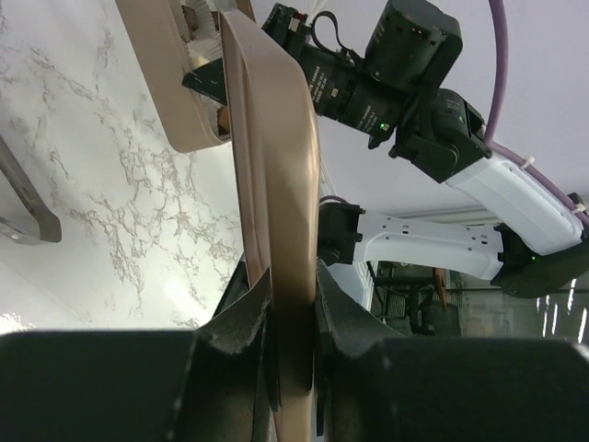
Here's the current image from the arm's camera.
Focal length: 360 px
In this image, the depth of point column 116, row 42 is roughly 356 millimetres.
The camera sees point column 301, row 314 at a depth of 92 millimetres.
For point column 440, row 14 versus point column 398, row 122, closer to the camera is point column 440, row 14.
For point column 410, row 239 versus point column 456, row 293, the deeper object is point column 456, row 293.
